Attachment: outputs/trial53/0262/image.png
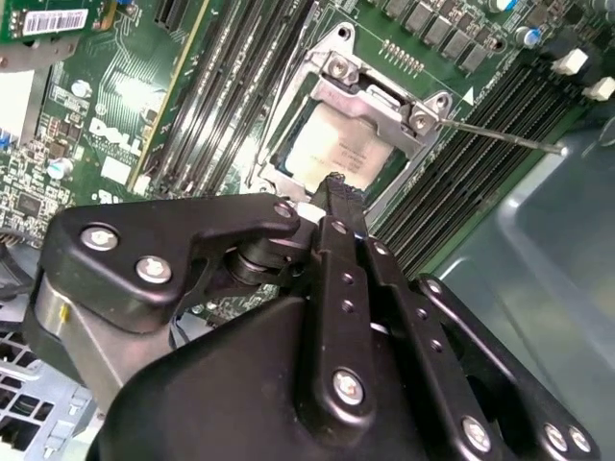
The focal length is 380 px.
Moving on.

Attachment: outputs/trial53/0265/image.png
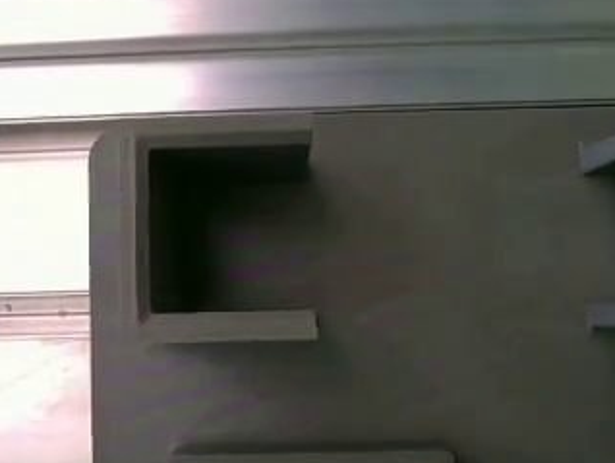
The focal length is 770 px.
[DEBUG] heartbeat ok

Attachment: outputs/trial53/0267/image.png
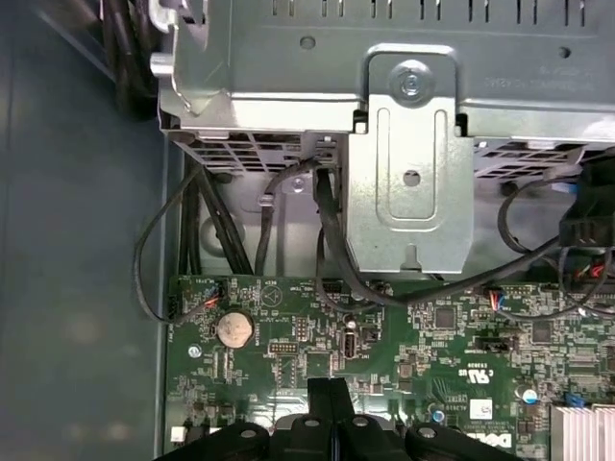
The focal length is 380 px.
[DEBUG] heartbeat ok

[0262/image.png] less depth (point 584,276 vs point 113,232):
point 113,232
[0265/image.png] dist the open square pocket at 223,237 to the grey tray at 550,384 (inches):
3
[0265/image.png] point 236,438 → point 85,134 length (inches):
3
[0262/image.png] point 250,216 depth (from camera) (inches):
4
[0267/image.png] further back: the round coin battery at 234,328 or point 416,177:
round coin battery at 234,328
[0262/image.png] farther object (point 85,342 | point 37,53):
point 37,53
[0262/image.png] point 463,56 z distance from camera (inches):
7
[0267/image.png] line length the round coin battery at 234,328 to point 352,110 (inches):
5
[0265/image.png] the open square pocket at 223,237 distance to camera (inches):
7
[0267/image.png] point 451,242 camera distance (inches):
6
